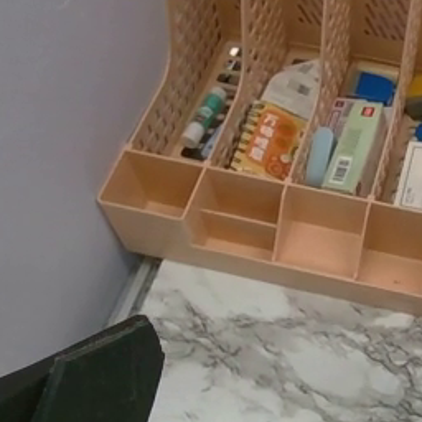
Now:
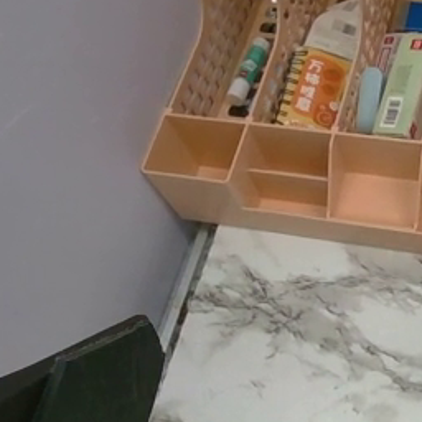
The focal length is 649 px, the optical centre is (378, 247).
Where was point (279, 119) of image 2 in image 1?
[233, 165]
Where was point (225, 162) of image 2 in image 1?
[179, 200]
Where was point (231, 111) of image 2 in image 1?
[184, 152]
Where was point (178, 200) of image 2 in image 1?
[128, 232]
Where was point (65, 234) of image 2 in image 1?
[21, 255]
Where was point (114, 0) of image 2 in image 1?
[95, 40]
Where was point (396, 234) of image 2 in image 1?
[336, 282]
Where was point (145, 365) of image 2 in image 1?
on the gripper
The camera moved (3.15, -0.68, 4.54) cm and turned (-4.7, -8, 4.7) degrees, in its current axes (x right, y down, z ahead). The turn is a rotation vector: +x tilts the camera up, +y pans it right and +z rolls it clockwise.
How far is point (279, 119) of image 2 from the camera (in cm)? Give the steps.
Match in image 1: (233, 165)
Lens distortion: small
Without the rotation = (233, 165) rotated by (4.7, 8, -4.7) degrees = (316, 121)
Disparity in x = 316 - 279 = 37 px
Pixels from centre = 316 - 378 = -62 px
Depth = (focal length × move right - pixels from centre × move ahead) / disparity = (649 × 3.15 - (-62) × 4.54) / 37 = (2044.35 - (-281.48)) / 37 = 2325.83 / 37 = 62.9 cm
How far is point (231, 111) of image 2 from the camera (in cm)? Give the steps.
Match in image 1: (184, 152)
Lens distortion: small
Without the rotation = (184, 152) rotated by (4.7, 8, -4.7) degrees = (268, 113)
Disparity in x = 268 - 231 = 37 px
Pixels from centre = 268 - 378 = -110 px
Depth = (focal length × move right - pixels from centre × move ahead) / disparity = (649 × 3.15 - (-110) × 4.54) / 37 = (2044.35 - (-499.4)) / 37 = 2543.75 / 37 = 68.8 cm
